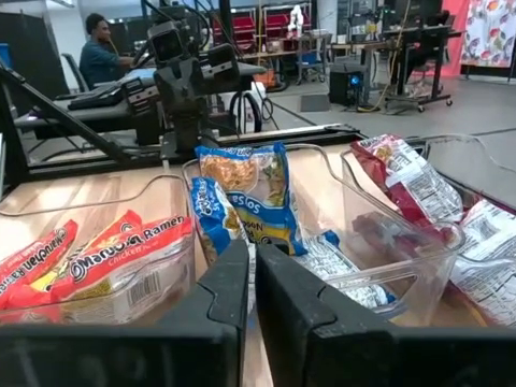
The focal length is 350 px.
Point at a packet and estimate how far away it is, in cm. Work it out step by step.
Position in the image: (427, 200)
Opposite edges: (366, 139), (447, 221)
Size in pixels = sqrt((447 - 366)**2 + (221 - 139)**2) = 115 px
Actual size ~ 10.2 cm
Distance = focal length * actual size / size in pixels = 350 * 10.2 / 115 = 31.0 cm
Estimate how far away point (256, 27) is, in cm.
438.6
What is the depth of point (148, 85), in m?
0.55
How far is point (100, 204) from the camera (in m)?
0.58
